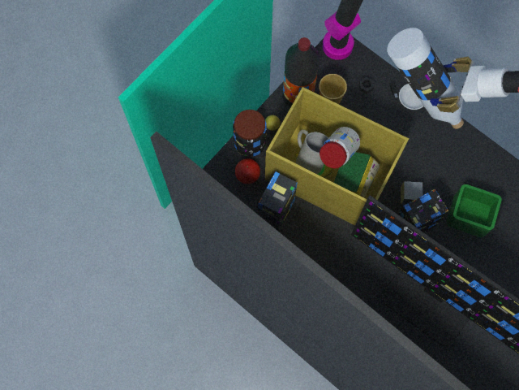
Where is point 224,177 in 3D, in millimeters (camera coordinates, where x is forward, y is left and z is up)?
(2174, 97, 48)

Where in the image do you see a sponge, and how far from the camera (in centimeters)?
(354, 172), 206.0 centimeters

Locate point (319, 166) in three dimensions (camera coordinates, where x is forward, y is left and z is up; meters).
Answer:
(2.044, -0.155, 0.075)

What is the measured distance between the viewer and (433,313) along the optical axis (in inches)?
80.90

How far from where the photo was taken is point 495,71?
68.72 inches

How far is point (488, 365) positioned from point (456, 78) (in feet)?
5.024

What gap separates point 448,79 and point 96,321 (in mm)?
1681

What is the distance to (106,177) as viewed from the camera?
3.097 meters

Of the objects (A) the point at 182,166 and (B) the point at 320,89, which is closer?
(A) the point at 182,166

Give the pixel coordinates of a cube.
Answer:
(410, 192)

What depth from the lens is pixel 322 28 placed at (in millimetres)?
3299

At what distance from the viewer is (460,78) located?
10.609 ft

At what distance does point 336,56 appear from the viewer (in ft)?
7.415

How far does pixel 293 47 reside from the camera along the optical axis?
199.9cm

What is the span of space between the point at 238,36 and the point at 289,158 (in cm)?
51.0

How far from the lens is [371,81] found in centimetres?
224.1

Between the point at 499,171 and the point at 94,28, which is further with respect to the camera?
the point at 94,28

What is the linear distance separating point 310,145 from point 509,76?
1.827ft
